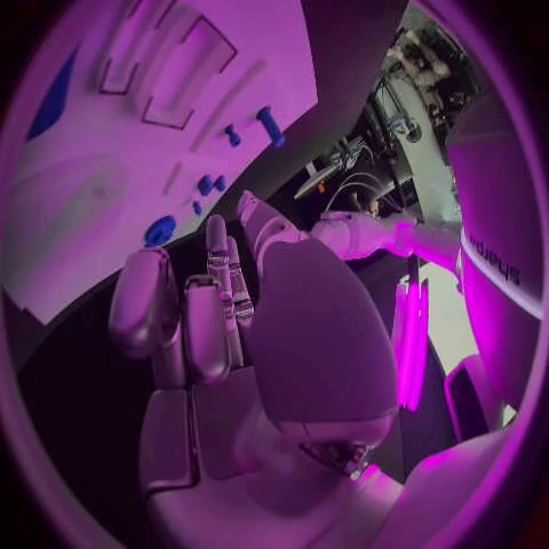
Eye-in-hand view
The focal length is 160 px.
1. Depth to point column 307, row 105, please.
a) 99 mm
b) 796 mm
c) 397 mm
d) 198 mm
d
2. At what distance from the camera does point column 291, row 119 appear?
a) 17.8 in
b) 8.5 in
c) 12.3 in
b
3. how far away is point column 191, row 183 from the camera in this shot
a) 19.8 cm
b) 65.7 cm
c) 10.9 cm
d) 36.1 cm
a
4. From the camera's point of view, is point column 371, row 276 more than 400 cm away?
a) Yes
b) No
b
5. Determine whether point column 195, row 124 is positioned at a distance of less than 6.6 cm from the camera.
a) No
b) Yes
a
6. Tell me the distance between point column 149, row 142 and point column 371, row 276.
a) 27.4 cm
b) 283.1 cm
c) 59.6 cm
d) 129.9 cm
b
